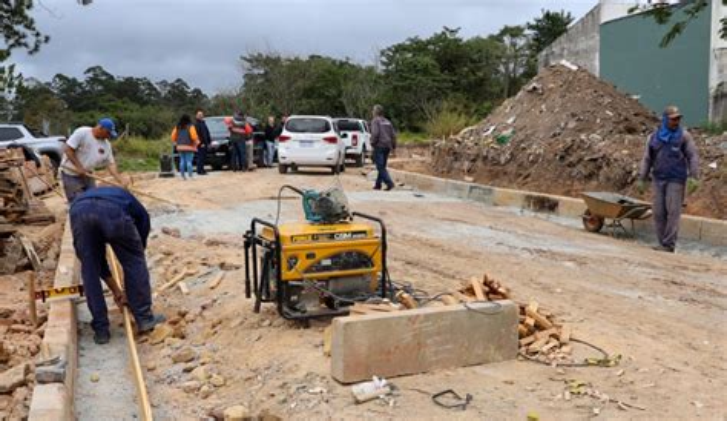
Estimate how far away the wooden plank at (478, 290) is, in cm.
649.6
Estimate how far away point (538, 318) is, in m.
6.148
